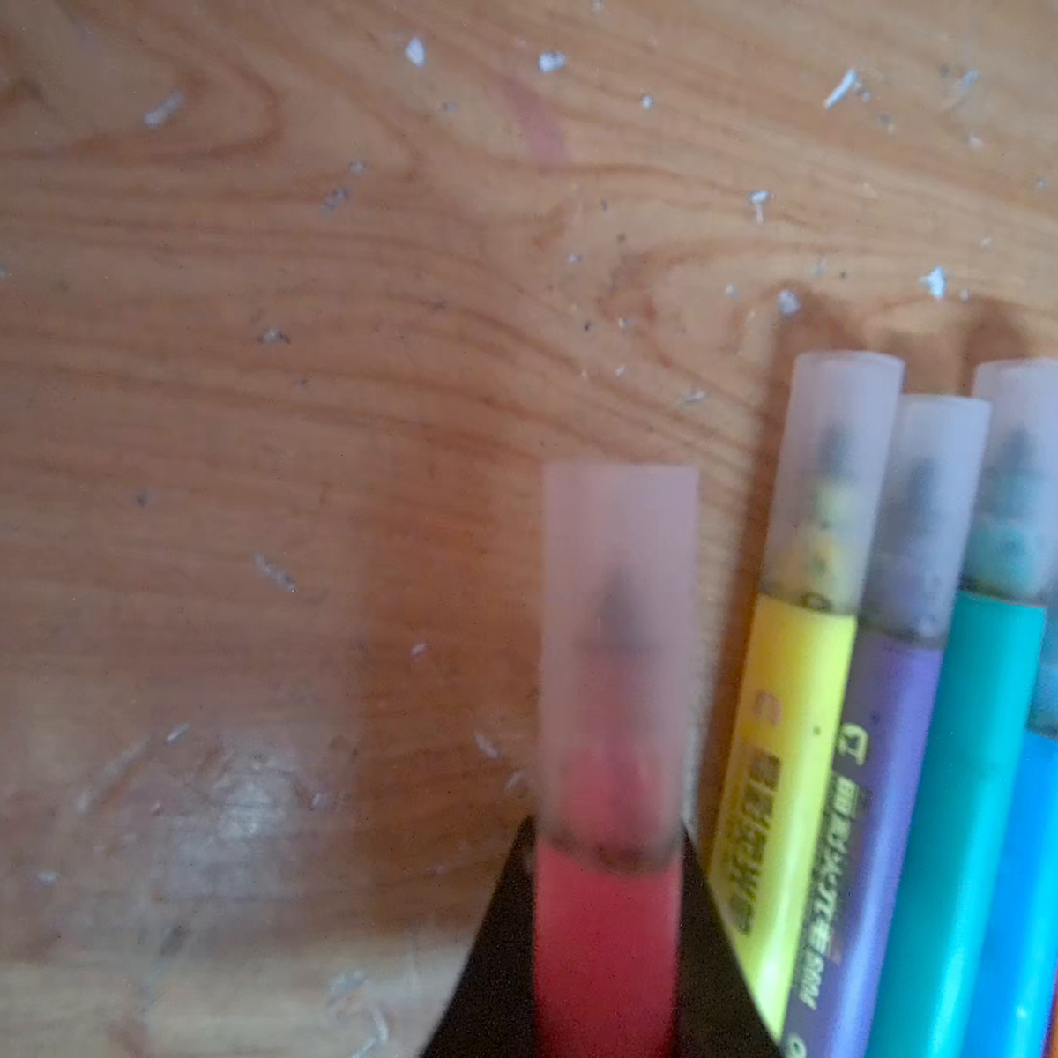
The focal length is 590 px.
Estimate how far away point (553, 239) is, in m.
0.088
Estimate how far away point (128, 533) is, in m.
0.081
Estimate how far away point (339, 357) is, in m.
0.084
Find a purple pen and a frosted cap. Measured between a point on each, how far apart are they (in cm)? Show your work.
Purple pen: at (935, 443), depth ≈ 9.3 cm
Frosted cap: at (846, 387), depth ≈ 8.9 cm
Difference in the image plane ≈ 1.7 cm
Depth difference = 9.3 - 8.9 = 0.4 cm
Straight-line distance = √(difference in the image plane² + depth difference²) = √(1.7² + 0.4²) = 1.7 cm
